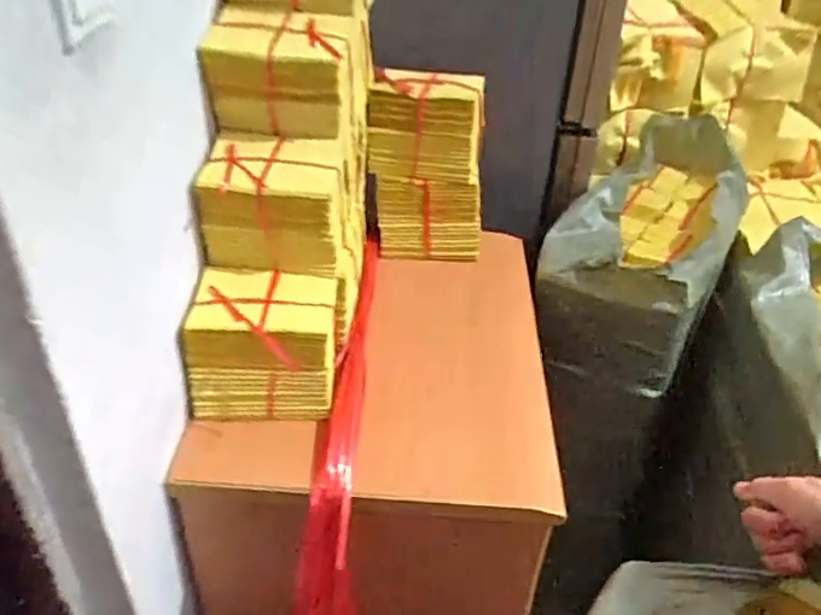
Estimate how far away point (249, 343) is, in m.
0.81
